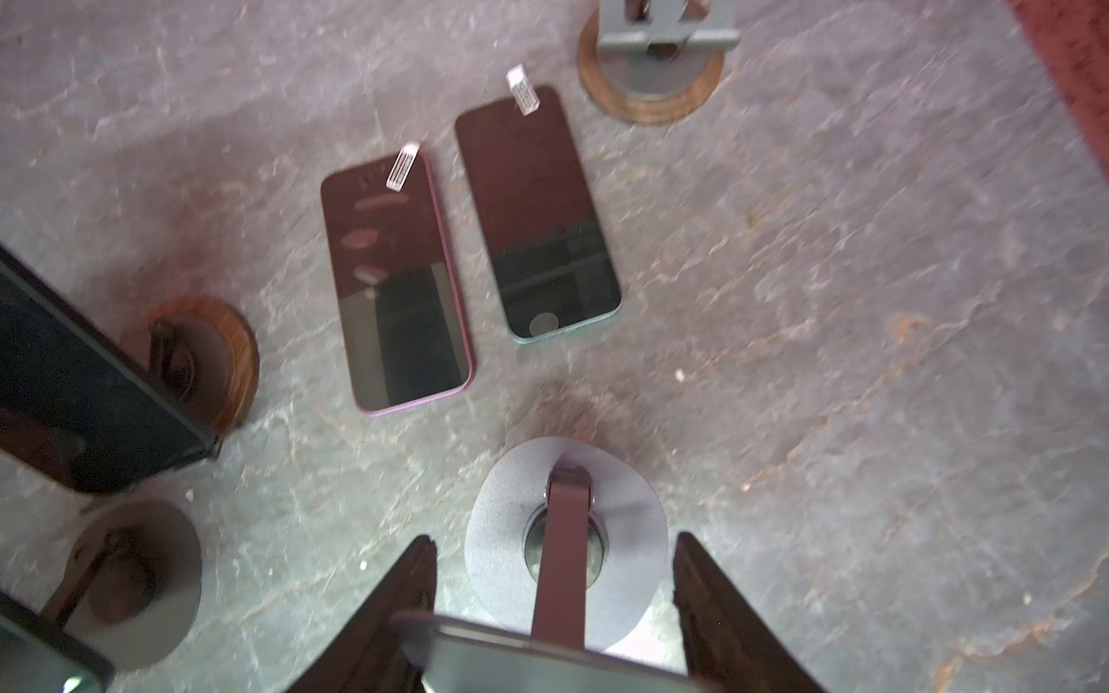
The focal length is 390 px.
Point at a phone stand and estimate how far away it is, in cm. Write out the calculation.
Position in the image: (633, 70)
Edges: (577, 62), (722, 62)
Size in the image = 722 - 577 = 145 px
Physical size: about 9.2 cm
Distance = focal length * physical size / size in the image = 390 * 9.2 / 145 = 24.7 cm
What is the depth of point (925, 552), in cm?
20.1
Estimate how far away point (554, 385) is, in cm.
22.7
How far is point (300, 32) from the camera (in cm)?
28.1
